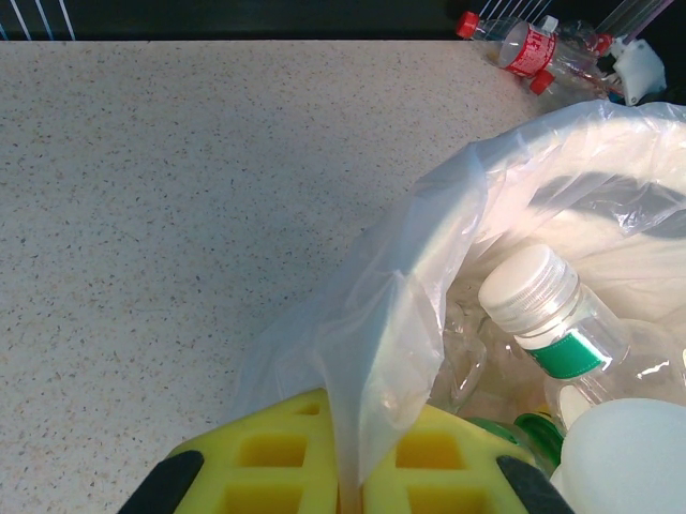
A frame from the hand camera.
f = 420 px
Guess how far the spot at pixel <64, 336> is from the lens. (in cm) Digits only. 31.9
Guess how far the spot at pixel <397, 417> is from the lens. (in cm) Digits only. 6.9
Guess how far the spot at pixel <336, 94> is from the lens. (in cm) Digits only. 48.7
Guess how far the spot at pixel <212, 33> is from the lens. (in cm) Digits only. 45.9
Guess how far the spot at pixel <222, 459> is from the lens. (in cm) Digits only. 6.2
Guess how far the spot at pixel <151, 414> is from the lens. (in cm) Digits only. 32.0
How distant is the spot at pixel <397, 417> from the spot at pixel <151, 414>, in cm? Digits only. 31.1
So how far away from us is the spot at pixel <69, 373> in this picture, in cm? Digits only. 31.2
